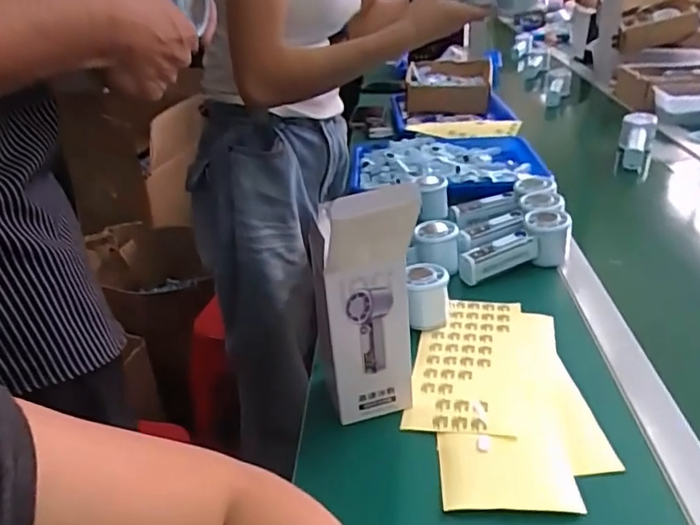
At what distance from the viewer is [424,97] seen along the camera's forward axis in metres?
1.303

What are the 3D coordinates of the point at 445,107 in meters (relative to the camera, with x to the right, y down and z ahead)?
(0.215, -0.348, 1.307)

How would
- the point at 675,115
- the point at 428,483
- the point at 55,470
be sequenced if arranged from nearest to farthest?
the point at 55,470 → the point at 428,483 → the point at 675,115

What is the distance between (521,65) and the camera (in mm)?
1972

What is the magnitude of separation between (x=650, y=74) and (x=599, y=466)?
1209mm

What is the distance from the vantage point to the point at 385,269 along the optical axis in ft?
1.532

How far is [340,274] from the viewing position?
1.531 feet

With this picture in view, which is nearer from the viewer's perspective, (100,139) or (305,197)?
(305,197)

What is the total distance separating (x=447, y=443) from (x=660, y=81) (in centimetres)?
119.8

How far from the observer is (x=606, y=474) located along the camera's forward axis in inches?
18.56

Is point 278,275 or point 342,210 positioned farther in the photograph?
point 278,275

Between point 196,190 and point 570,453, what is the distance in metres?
0.633

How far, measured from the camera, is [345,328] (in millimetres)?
491

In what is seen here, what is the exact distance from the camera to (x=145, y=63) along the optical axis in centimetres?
44.3

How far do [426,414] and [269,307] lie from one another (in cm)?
41.2

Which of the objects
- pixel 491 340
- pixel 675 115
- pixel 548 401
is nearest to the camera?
pixel 548 401

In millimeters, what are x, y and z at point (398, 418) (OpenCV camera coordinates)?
(44, 144, 537)

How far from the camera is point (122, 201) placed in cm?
170.5

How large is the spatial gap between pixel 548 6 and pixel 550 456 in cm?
246.7

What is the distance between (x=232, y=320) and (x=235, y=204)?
0.219 metres

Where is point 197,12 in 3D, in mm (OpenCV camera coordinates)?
(-151, -249, 570)

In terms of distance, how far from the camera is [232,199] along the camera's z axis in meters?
0.837

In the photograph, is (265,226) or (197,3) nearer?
(197,3)
